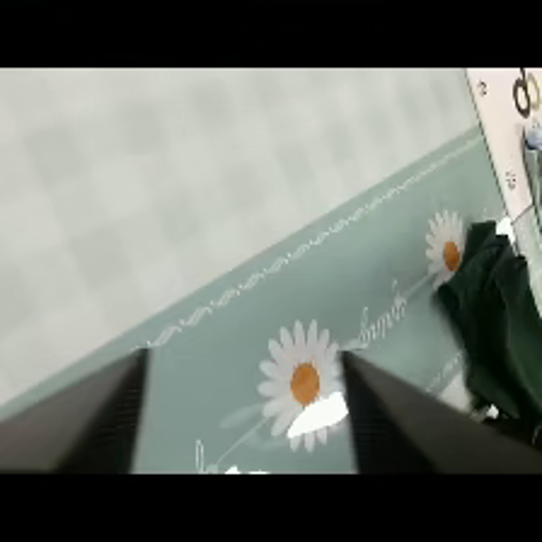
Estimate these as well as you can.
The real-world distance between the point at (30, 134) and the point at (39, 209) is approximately 2.1 inches.
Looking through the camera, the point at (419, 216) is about 27.5 inches away.
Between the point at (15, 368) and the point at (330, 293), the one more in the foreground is the point at (15, 368).
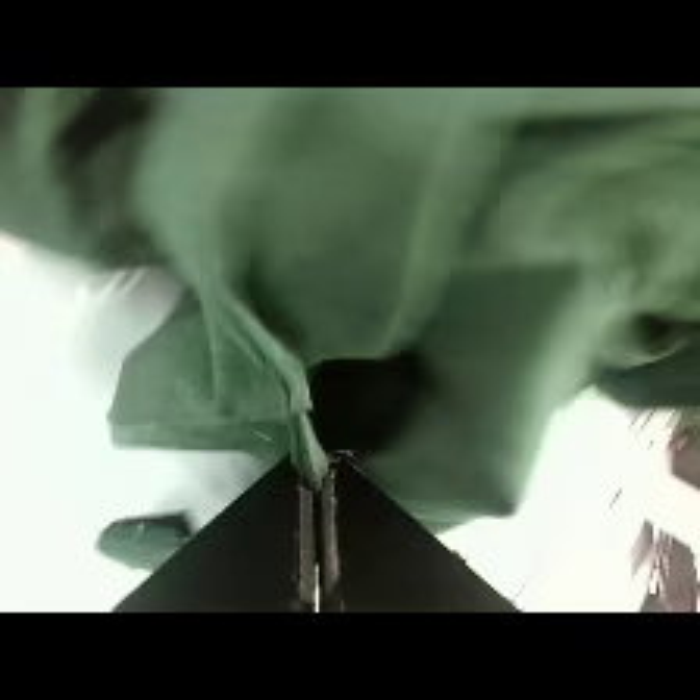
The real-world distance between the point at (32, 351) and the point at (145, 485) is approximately 2.3 inches.
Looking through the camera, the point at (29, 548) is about 8.4 inches away.
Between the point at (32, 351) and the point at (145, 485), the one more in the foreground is the point at (32, 351).
